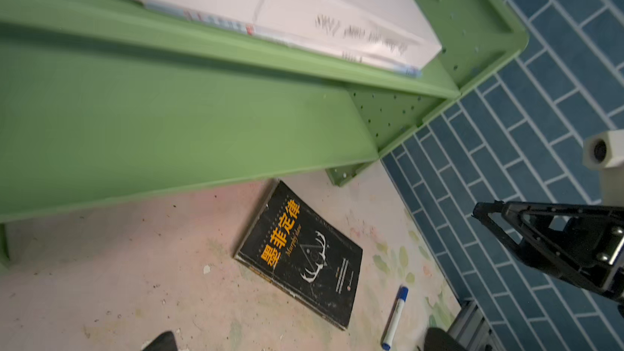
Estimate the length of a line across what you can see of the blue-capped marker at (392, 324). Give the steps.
Real size: about 13.4 cm
Edge pixels: (384, 350), (405, 286)
Size in the image = sqrt((405 - 384)^2 + (350 - 286)^2) = 67 px
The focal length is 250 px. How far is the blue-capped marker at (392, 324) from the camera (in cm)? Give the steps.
Distance = focal length * real size / size in the image = 250 * 13.4 / 67 = 50.0 cm
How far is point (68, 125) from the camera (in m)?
0.21
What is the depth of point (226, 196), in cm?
40.2
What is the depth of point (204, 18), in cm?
12.1
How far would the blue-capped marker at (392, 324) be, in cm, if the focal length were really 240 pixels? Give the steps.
Distance = focal length * real size / size in the image = 240 * 13.4 / 67 = 48.0 cm
